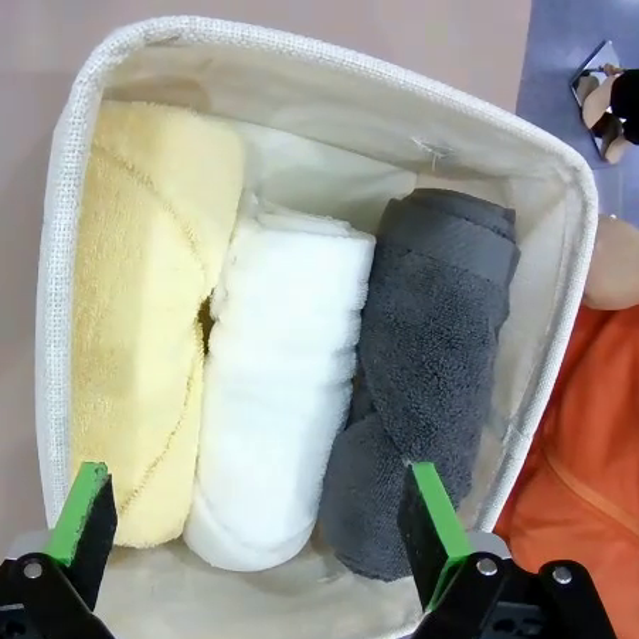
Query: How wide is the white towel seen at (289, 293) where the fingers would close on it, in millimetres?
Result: 73 millimetres
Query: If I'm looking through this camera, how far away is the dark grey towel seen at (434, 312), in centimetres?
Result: 22.8 centimetres
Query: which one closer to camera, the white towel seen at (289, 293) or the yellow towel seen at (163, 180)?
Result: The yellow towel
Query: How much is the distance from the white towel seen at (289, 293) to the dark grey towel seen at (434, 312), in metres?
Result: 0.067 metres
